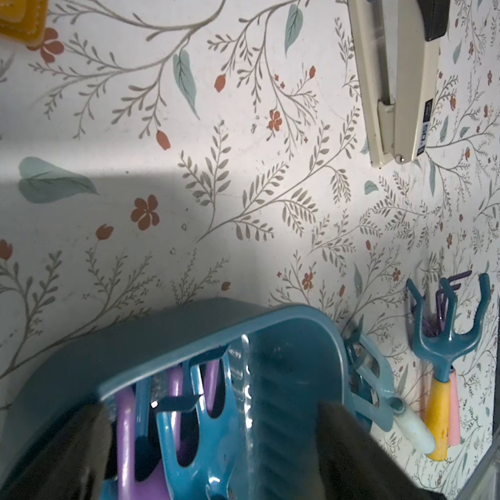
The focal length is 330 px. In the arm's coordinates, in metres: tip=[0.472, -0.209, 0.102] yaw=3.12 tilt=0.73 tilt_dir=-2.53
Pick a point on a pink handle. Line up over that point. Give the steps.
Pink handle: at (453, 378)
Going straight down, the gripper lands at: (112, 336)
Offset right in the picture: about 0.392 m
Offset up in the picture: about -0.124 m
Picture right, in the arm's axes = (cos(yaw), sin(yaw)) = (cos(3.12), sin(3.12)) = (-1.000, 0.022)
Picture up, in the arm's axes = (-sin(yaw), cos(yaw)) = (-0.022, -1.000)
Move = offset right * picture right + offset up * picture up = 0.392 * (-1.000, 0.022) + (-0.124) * (-0.022, -1.000) = (-0.389, 0.133) m
Goal = tip + move = (0.472, -0.209) + (-0.389, 0.133) = (0.083, -0.076) m
Distance to move = sqrt((-0.389)^2 + 0.133^2) = 0.411 m
Lined up before moving (within 0.02 m)? 0.411 >= 0.02, so no
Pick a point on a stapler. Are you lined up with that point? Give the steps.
Stapler: at (398, 114)
Going straight down, the gripper lands at: (112, 336)
Offset right in the picture: about 0.218 m
Offset up in the picture: about 0.128 m
Picture right, in the arm's axes = (cos(yaw), sin(yaw)) = (cos(3.12), sin(3.12)) = (-1.000, 0.022)
Picture up, in the arm's axes = (-sin(yaw), cos(yaw)) = (-0.022, -1.000)
Move = offset right * picture right + offset up * picture up = 0.218 * (-1.000, 0.022) + 0.128 * (-0.022, -1.000) = (-0.221, -0.123) m
Goal = tip + move = (0.472, -0.209) + (-0.221, -0.123) = (0.251, -0.332) m
Distance to move = sqrt((-0.221)^2 + (-0.123)^2) = 0.253 m
Lined up (within 0.02 m)? 0.253 >= 0.02, so no
